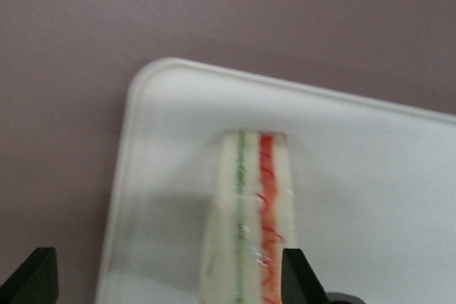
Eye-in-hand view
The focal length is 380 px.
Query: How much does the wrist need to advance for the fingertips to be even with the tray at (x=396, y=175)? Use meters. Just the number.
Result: 0.148
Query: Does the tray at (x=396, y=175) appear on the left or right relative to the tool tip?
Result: right
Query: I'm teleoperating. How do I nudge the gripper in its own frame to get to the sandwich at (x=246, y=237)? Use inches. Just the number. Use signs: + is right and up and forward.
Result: (1.7, -1.2, 3.2)
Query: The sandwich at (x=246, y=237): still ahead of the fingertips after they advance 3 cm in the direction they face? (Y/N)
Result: Y
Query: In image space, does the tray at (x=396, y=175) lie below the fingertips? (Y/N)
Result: N
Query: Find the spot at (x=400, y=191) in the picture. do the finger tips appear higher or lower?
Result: lower
